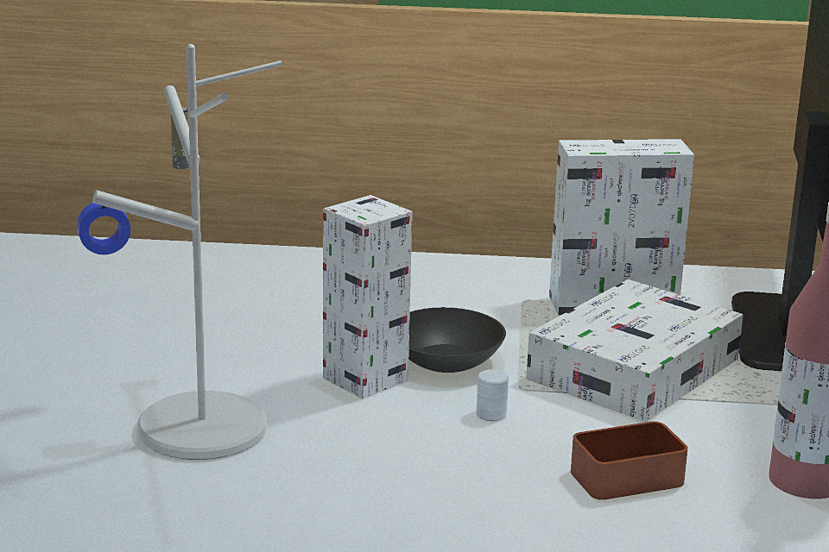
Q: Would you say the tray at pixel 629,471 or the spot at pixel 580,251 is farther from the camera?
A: The spot at pixel 580,251 is more distant.
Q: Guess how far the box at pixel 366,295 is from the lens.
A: I'd estimate 1.70 meters.
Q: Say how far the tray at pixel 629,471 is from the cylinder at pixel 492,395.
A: roughly 0.20 meters
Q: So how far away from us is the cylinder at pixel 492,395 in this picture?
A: The cylinder at pixel 492,395 sits about 1.69 meters away.
